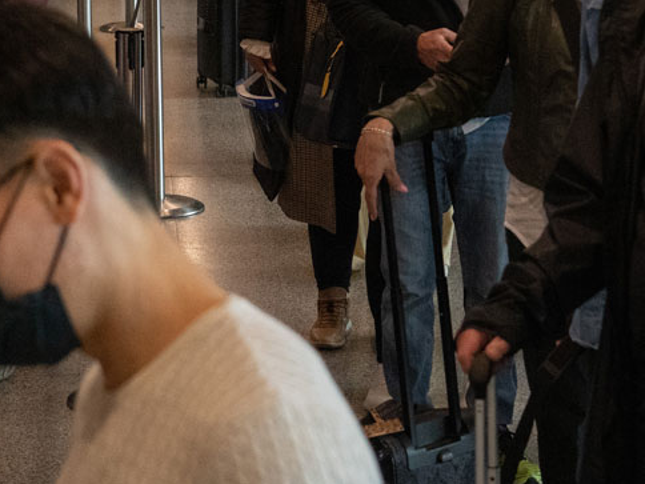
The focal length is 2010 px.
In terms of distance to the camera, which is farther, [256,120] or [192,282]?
[256,120]

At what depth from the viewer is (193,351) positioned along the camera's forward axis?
1.41 m

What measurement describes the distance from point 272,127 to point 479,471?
3.00 m

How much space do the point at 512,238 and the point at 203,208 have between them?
3.27 m

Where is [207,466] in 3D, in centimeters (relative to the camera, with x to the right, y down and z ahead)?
(-8, 15, 136)

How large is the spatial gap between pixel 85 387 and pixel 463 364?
43.4 inches

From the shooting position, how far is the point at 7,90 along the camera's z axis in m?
1.41

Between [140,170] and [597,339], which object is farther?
[597,339]

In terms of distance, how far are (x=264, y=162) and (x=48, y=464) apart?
3.90 feet

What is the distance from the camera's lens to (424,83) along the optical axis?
434cm

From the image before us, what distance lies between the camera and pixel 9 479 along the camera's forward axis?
494 cm

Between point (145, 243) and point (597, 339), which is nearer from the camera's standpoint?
point (145, 243)

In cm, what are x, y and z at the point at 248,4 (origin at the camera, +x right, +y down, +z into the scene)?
(-22, -70, 586)

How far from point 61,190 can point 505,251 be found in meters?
3.31

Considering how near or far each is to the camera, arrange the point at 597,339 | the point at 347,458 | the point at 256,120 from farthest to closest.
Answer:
the point at 256,120 → the point at 597,339 → the point at 347,458

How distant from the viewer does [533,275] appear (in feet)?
8.96

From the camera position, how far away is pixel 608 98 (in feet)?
8.96

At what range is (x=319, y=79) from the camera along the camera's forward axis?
5.04 meters

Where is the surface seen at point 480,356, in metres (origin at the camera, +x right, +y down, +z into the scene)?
(0.21, 0.15, 2.62)

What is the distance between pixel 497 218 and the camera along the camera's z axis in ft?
15.3

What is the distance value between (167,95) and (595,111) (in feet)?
22.9

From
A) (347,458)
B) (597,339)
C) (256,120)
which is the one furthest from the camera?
(256,120)

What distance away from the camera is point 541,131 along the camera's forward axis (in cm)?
388
